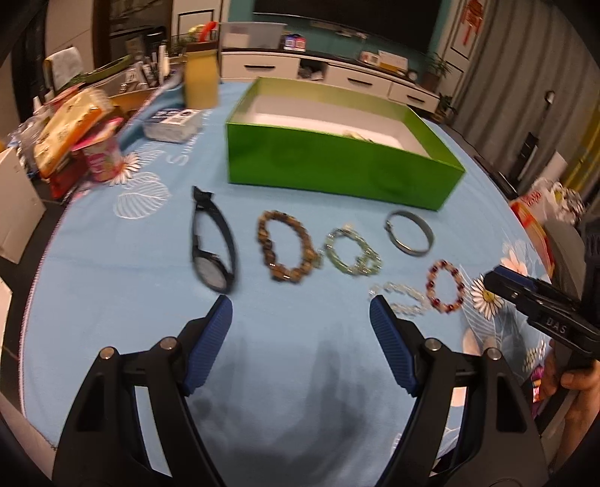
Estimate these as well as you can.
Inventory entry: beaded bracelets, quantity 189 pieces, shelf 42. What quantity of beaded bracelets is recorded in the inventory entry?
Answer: The recorded quantity is 189 pieces.
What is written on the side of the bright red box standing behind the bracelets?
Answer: The box behind the bracelets is green, not red, and no writing is visible on its side.
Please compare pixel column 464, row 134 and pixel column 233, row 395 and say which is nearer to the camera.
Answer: Between pixel column 464, row 134 and pixel column 233, row 395, the one closer to the camera is pixel column 233, row 395.
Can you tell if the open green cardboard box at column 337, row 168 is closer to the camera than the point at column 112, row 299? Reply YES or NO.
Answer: NO
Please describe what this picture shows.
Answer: A gripper is positioned over a table with a blue floral covering, on which a watch, several bracelets and an open box are laid out, with household items and furniture in the background.
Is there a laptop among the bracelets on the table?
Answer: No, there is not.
